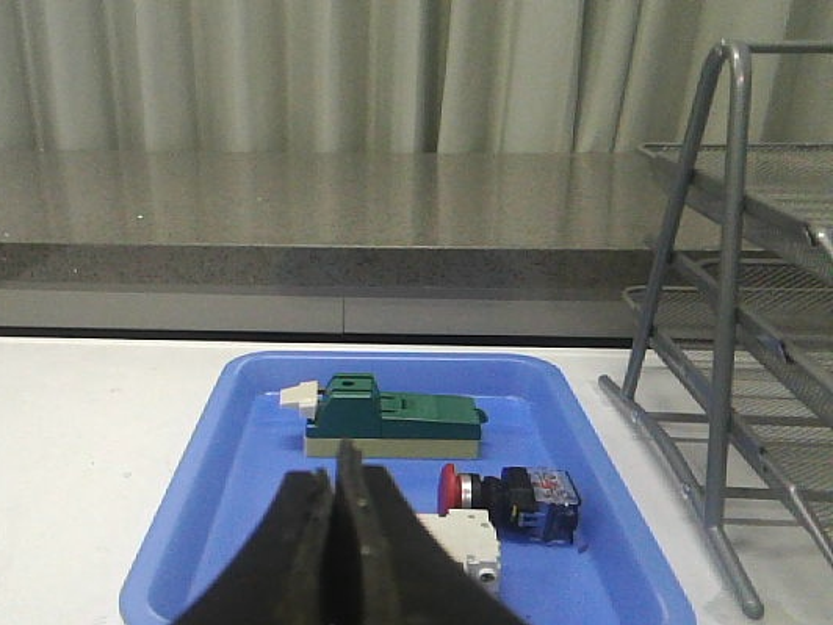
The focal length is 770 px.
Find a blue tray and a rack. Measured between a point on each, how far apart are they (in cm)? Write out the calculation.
Blue tray: pixel (605, 596), depth ~ 39.5 cm
Rack: pixel (744, 332), depth ~ 41.2 cm
Offset across the image ~ 15.7 cm
Depth offset = 41.2 - 39.5 = 1.7 cm
Distance = sqrt(offset across the image**2 + depth offset**2) = sqrt(15.7**2 + 1.7**2) = 15.8 cm
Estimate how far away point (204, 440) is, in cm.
49.6
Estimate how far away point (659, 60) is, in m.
1.120
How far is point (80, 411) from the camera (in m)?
0.601
